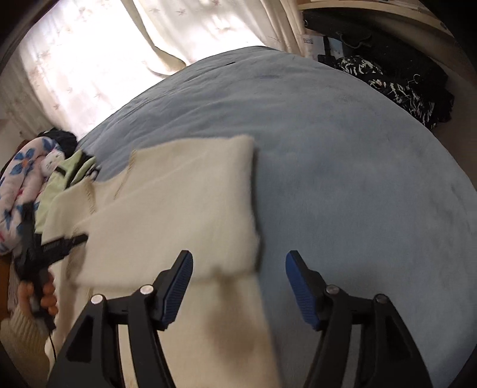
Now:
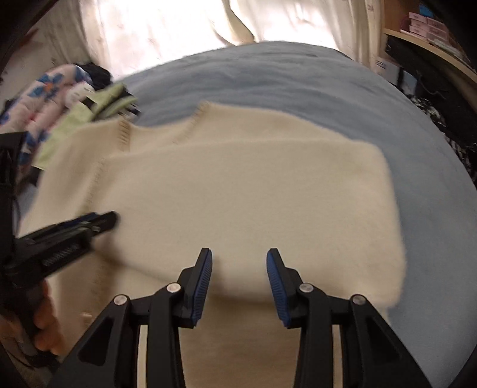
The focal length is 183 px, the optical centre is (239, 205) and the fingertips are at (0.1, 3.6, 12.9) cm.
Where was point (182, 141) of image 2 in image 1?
[123, 186]
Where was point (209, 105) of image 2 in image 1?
[136, 152]
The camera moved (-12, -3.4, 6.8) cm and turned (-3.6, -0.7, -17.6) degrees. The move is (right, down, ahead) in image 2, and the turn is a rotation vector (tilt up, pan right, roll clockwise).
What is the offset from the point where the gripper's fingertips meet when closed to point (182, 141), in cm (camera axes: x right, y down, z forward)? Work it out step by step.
Same point in image 1: (123, 186)
Lens distortion: too large to triangulate
Depth by eye ≈ 23.0 cm
Right of the camera ≈ -7.7 cm
Down from the camera ≈ -8.8 cm
Offset = (right, down, depth) − fingertips = (-7.7, -8.8, 23.0) − (0.1, 3.6, 12.9) = (-7.8, -12.4, 10.1) cm
Between the fingers? no
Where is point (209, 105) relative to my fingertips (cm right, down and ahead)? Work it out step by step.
Same point in image 1: (136, 152)
Lens distortion: too large to triangulate
Depth by eye ≈ 25.8 cm
Right of the camera ≈ -4.8 cm
Down from the camera ≈ -16.1 cm
Offset = (right, down, depth) − fingertips = (-4.8, -16.1, 25.8) − (0.1, 3.6, 12.9) = (-4.9, -19.7, 12.9) cm
Between the fingers? no
